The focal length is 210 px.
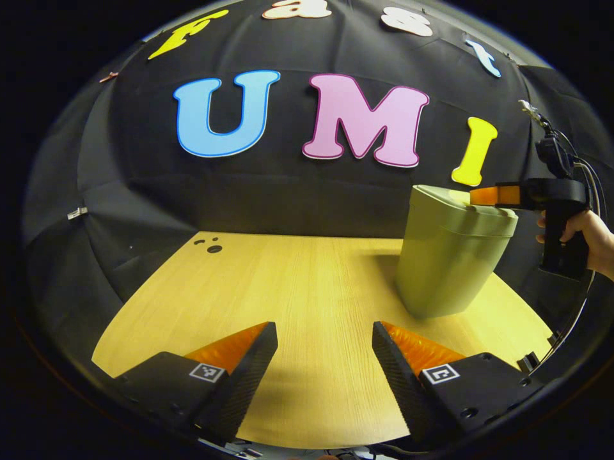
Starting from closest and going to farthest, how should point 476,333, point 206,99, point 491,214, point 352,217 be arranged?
point 491,214 → point 476,333 → point 206,99 → point 352,217

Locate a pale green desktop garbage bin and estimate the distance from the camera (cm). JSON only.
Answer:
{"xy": [451, 255], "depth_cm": 29.6}

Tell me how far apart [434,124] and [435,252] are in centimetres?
48.7

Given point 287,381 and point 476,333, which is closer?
point 287,381

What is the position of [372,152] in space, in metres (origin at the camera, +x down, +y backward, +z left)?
(-0.266, -0.550, -0.191)

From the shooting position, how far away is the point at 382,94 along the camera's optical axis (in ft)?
1.464

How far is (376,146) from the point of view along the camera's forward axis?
21.25 inches

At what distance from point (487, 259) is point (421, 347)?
13.30 inches

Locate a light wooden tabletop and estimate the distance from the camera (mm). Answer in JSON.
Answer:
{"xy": [297, 287], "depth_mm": 497}

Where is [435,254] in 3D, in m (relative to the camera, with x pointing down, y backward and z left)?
(0.051, -0.324, -0.237)

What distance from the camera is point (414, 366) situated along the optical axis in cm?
7.3

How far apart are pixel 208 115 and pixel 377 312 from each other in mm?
754

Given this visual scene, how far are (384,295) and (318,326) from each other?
0.649 feet

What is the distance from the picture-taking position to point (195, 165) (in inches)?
22.30

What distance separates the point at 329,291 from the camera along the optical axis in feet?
1.584

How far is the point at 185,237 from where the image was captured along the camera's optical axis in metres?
0.726

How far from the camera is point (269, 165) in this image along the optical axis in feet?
1.922

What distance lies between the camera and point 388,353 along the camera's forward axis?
3.87 inches

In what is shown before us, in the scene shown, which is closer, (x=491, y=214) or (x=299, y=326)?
(x=491, y=214)
